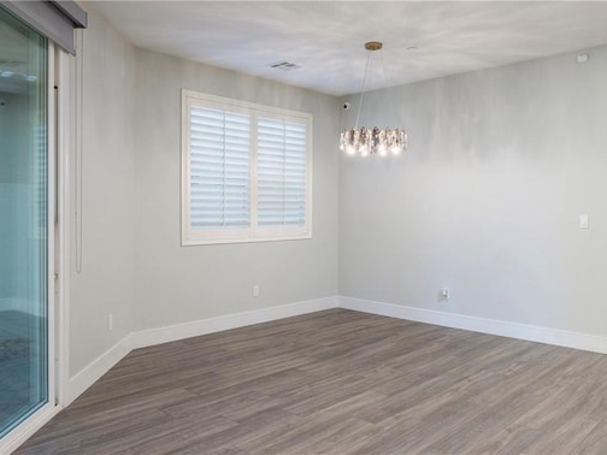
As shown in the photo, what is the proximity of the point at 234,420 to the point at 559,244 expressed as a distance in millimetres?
3619

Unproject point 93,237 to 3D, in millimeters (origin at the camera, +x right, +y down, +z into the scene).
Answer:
(-1620, 79, 3889)

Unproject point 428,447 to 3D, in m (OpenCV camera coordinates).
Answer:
(0.71, 1.25, 2.85)

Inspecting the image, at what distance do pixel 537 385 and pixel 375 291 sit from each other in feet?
9.53

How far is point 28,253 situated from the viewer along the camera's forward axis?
3045 millimetres

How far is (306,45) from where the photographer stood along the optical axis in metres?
4.71

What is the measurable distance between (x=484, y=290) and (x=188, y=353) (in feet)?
10.6

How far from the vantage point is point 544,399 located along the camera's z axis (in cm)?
360

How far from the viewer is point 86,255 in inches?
148

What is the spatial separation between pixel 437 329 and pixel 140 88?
409cm

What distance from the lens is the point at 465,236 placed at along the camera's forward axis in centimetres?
570

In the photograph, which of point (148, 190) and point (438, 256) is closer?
point (148, 190)

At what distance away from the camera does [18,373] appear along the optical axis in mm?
2981

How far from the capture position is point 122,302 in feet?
14.9

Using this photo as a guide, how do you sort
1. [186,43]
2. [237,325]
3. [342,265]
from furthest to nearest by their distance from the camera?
[342,265]
[237,325]
[186,43]

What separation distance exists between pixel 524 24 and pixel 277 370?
11.6ft

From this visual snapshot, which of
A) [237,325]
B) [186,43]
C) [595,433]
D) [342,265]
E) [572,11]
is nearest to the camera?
[595,433]

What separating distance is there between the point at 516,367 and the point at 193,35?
13.3 ft

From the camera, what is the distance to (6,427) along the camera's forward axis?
2.79m

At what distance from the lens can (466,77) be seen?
5.64 m

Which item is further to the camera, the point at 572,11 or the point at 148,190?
the point at 148,190

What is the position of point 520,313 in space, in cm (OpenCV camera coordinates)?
(228, 90, 526)

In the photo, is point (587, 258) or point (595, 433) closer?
point (595, 433)
